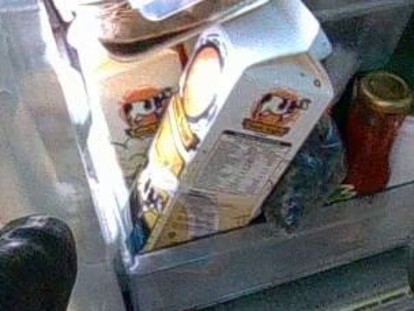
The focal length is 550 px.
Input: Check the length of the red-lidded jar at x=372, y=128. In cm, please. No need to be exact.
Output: around 10 cm
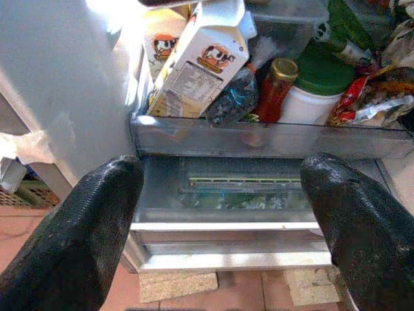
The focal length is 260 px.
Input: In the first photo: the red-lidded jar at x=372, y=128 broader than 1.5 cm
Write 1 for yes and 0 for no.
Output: 1
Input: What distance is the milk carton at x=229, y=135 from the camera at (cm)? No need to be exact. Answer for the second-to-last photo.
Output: That's 34 cm.
